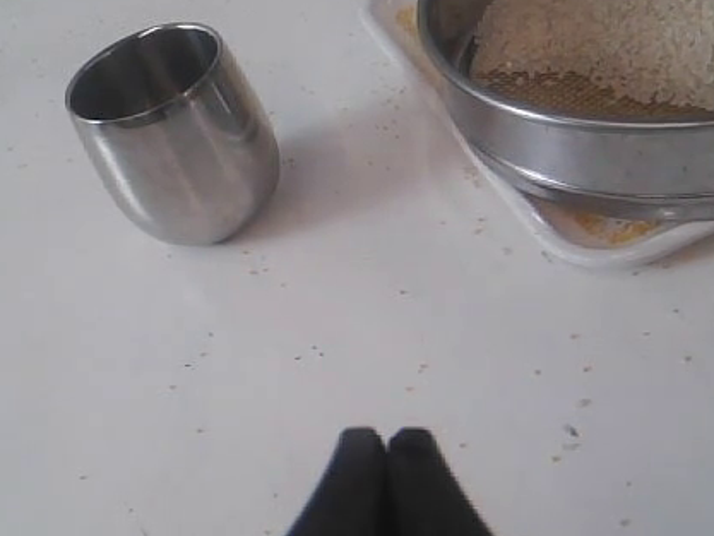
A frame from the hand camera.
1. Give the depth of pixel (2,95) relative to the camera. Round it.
about 53 centimetres
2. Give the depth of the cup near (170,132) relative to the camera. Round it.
about 32 centimetres
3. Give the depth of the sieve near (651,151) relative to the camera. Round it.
about 26 centimetres
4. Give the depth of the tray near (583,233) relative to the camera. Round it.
about 32 centimetres
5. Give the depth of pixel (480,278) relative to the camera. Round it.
about 32 centimetres
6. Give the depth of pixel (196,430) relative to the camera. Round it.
about 30 centimetres
